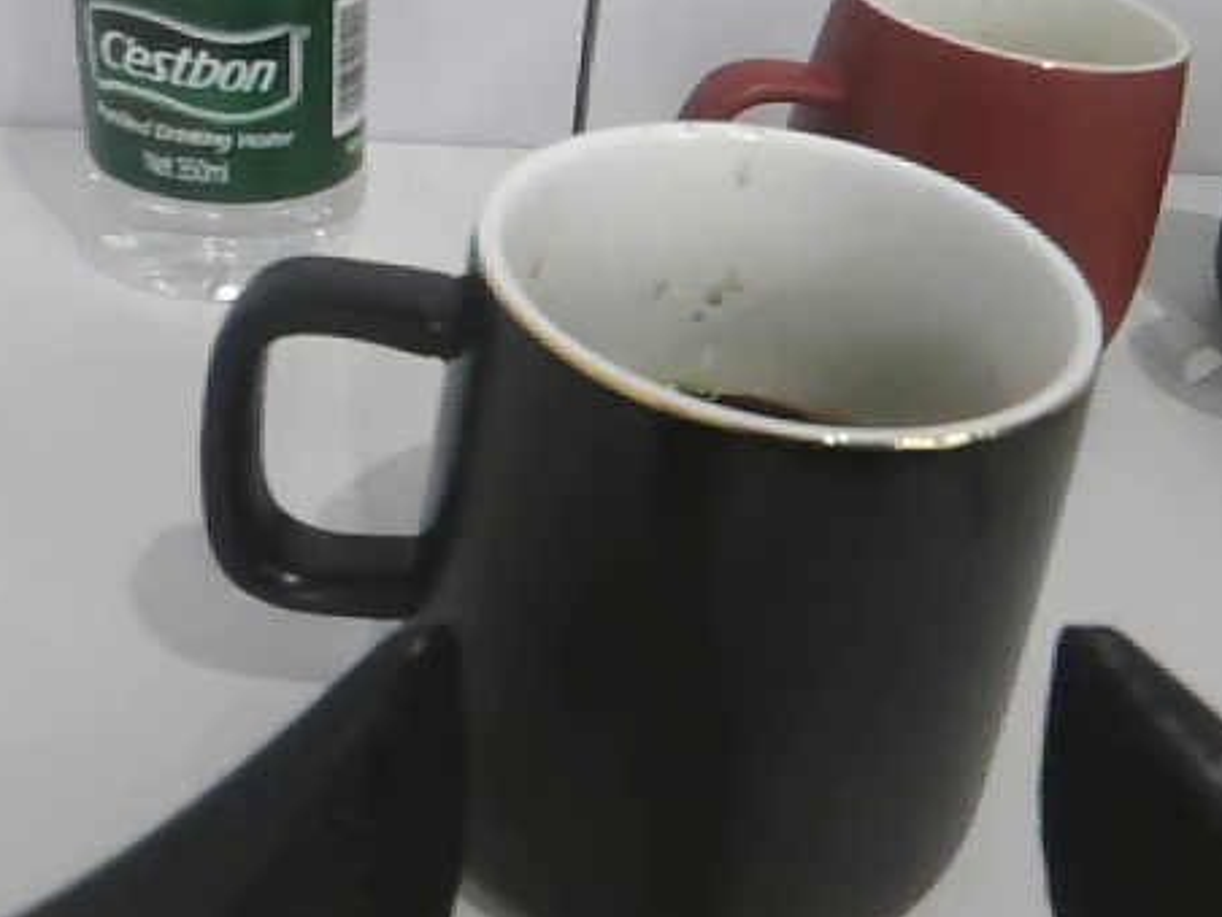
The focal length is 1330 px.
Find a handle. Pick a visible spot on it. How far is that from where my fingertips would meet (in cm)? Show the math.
Where the fingertips would meet: pixel (752, 755), depth ≈ 12.0 cm
Handle: pixel (742, 85), depth ≈ 28.0 cm
Forward = object depth - fingertip depth = 28.0 - 12.0 = 16.0 cm
Right of the fingertips ≈ 0.1 cm
Down from the fingertips ≈ -9.4 cm
Distance = sqrt(forward^2 + right^2 + down^2) = sqrt(16.0^2 + 0.1^2 + (-9.4)^2) = 18.6 cm
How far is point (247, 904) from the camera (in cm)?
7.5
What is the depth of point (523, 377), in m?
0.15
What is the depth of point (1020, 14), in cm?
32.6
